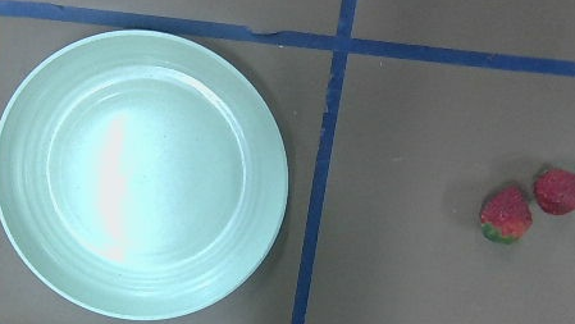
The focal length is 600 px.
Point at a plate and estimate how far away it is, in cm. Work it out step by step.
Location: (140, 154)
Edge pixels: (140, 31), (140, 319)
Apparent span = 319 - 31 = 288 px
True span ~ 19.6 cm
Distance from the camera = focal length * true span / apparent span = 600 * 19.6 / 288 = 40.8 cm
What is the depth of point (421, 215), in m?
0.430
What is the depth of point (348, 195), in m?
0.426
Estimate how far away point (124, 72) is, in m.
0.394
